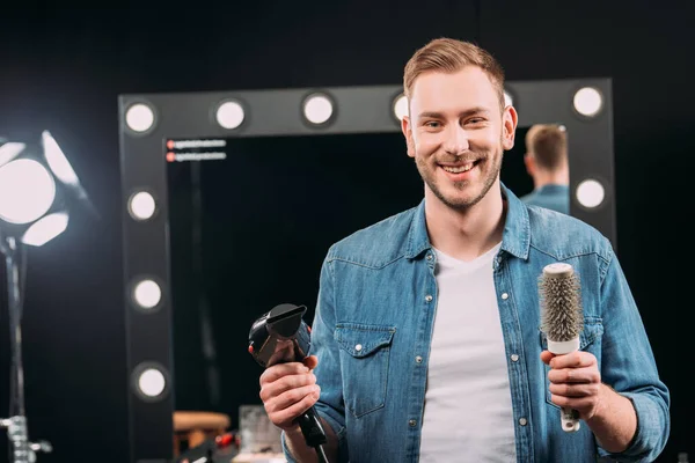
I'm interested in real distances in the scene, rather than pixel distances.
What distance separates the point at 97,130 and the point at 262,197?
740mm

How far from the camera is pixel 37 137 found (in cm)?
257

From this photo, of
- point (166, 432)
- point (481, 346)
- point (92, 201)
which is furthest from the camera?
point (92, 201)

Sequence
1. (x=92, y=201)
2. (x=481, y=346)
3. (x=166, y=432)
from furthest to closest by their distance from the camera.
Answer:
(x=92, y=201), (x=166, y=432), (x=481, y=346)

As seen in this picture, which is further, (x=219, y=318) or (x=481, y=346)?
(x=219, y=318)

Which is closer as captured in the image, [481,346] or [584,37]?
[481,346]

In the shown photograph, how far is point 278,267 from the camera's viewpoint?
2.35m

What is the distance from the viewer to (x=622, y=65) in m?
2.59

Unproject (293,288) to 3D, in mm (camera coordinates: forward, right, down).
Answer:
(2344, -131, 139)

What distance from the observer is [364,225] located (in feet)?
7.53

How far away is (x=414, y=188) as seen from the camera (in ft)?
7.55

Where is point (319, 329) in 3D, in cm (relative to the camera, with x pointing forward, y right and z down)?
(160, -5, 16)

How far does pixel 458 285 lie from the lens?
1.50m

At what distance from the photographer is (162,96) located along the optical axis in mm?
2377

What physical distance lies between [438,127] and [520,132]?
866 millimetres

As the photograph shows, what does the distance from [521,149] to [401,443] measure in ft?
3.31

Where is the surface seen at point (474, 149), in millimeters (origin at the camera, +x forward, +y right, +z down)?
(1436, 188, -121)

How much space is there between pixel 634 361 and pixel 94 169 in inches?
72.4

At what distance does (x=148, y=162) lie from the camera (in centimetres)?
238

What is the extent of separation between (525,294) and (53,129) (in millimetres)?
1796

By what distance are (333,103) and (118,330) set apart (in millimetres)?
984

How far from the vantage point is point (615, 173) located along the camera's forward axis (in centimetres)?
259

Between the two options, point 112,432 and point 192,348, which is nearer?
point 192,348
